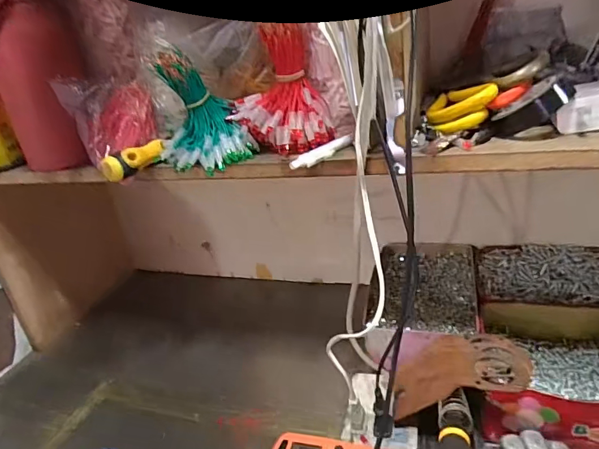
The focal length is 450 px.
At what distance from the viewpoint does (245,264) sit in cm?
83.1

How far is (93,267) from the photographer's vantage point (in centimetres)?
79.8

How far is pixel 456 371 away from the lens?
44.4cm

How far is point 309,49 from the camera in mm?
443

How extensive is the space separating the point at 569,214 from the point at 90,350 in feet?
2.490

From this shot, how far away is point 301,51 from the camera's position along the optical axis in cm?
43.9

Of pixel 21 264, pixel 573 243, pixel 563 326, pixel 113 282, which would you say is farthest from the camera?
pixel 113 282

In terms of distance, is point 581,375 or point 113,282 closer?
point 581,375

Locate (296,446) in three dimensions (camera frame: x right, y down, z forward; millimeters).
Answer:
(-3, 205, 415)

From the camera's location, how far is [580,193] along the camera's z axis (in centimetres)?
60.4

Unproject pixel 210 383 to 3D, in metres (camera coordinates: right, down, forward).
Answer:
(-0.122, 0.219, 0.616)

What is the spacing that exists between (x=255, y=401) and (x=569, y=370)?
36.9cm

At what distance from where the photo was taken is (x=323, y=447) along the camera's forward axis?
0.411 meters

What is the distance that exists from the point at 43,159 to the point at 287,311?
1.351 feet

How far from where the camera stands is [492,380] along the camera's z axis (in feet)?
1.411

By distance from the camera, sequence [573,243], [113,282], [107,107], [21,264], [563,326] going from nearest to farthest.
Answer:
[107,107]
[563,326]
[573,243]
[21,264]
[113,282]

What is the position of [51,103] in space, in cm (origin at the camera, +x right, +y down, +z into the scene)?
(-29.3, -14.3, 52.7)

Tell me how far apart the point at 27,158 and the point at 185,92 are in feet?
0.796

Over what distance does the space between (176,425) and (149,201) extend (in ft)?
1.414

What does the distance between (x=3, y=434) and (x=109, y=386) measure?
194 millimetres

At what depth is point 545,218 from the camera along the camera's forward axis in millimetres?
630

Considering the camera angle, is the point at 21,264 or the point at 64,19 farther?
the point at 21,264

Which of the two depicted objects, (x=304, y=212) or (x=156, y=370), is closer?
(x=156, y=370)
